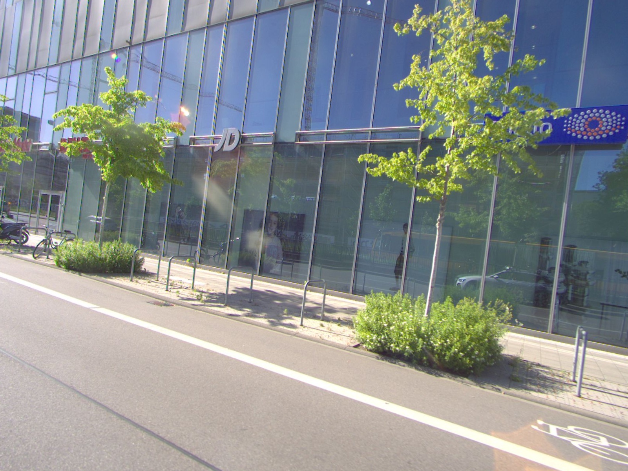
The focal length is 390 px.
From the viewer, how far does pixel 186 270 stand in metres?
13.9

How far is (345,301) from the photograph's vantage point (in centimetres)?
1117

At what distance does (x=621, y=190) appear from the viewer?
8731 millimetres

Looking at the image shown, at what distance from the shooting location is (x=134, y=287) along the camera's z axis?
375 inches

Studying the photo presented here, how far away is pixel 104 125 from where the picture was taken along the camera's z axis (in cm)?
1060

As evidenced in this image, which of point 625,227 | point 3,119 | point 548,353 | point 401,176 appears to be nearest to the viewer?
point 401,176

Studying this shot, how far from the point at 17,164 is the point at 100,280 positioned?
12688 millimetres

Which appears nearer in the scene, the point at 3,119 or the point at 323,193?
the point at 323,193

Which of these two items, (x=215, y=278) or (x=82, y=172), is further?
(x=82, y=172)

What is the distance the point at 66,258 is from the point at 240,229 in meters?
6.15

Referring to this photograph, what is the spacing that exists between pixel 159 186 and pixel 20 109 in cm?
1696

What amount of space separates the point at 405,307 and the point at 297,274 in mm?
13251

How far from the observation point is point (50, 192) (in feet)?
67.2

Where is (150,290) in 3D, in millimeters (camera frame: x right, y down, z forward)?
(-4080, 1317, 9488)

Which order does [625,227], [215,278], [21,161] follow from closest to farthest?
[625,227]
[215,278]
[21,161]

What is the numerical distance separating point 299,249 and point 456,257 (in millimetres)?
26302

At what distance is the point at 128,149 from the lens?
11.1 meters

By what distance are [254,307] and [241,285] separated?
131 inches

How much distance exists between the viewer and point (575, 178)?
906 centimetres

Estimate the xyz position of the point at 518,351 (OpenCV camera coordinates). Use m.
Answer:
(3.95, 2.18, 7.59)

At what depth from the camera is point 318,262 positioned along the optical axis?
27.1 meters

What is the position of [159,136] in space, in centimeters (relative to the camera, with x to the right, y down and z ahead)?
(-519, -320, 1294)
